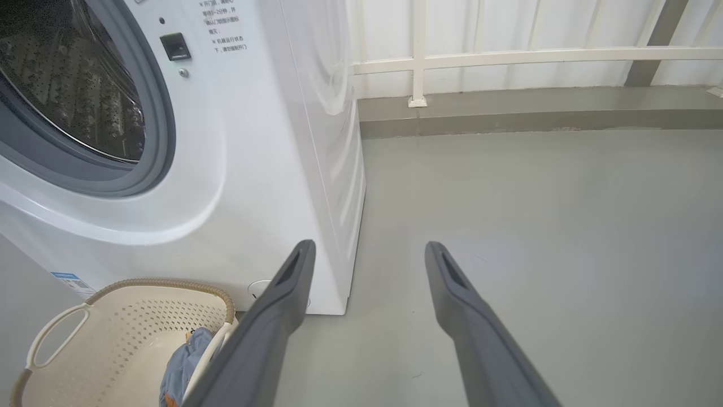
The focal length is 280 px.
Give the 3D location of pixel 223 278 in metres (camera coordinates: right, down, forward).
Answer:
(-0.220, 0.122, 0.444)

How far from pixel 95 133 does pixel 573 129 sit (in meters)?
1.248

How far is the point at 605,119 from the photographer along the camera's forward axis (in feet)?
2.858

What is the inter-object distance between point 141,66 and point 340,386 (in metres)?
0.479

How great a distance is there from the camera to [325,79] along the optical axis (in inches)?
14.08

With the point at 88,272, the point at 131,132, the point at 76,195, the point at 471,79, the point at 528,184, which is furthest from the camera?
the point at 471,79

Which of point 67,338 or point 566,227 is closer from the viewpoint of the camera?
point 67,338

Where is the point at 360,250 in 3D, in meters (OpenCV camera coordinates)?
(-0.001, 0.107, 0.617)

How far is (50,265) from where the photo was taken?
47.8 centimetres

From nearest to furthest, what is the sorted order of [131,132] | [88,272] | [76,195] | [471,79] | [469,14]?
[76,195]
[88,272]
[131,132]
[469,14]
[471,79]

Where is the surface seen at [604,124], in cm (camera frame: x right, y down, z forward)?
(79.4, -25.7, 87.9)

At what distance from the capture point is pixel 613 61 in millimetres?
932

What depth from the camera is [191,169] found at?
1.086 feet

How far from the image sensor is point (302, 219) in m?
0.338

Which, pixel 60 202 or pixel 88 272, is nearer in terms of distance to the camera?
pixel 60 202

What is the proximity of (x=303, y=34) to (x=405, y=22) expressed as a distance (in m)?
0.729

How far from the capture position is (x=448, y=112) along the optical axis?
94.6 centimetres

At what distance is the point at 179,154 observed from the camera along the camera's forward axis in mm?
320

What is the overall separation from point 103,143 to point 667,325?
0.986m

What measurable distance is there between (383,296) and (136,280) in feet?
1.417

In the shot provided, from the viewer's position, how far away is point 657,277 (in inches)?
18.95

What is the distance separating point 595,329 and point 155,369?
75.7cm

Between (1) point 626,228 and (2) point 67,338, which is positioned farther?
(1) point 626,228
